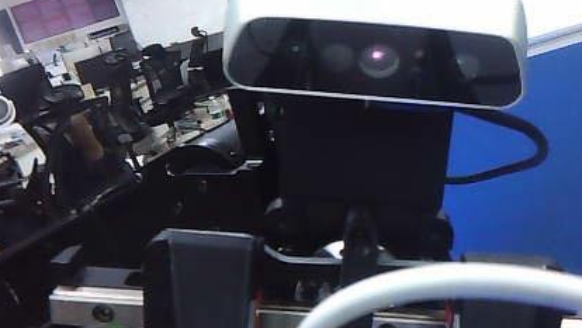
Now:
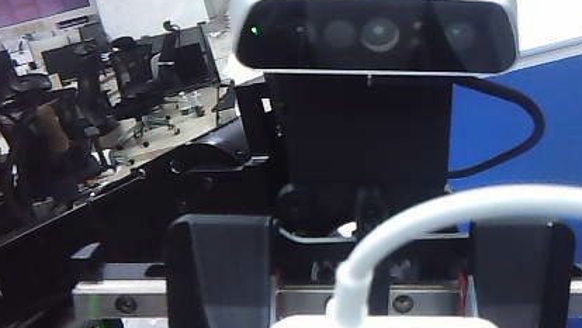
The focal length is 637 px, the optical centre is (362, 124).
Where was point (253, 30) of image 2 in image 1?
moved
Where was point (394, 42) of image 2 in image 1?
moved
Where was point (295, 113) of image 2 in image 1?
moved
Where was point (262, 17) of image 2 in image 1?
moved
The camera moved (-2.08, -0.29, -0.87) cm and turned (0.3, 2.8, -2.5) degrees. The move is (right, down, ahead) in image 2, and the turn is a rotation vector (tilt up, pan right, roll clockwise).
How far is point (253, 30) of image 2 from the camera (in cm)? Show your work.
Match in image 1: it moved, so can't triangulate
Estimated depth ≈ 15.9 cm
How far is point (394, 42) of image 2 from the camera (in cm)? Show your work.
Match in image 1: it moved, so can't triangulate
Estimated depth ≈ 16.1 cm
